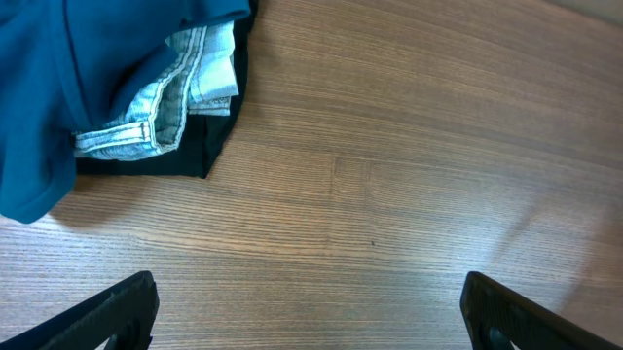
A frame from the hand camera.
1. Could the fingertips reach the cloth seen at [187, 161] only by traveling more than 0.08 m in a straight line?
yes
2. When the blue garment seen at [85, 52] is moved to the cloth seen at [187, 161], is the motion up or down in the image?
down
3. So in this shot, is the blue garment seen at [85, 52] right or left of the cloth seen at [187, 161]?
left
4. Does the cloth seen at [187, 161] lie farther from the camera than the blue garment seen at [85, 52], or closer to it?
farther
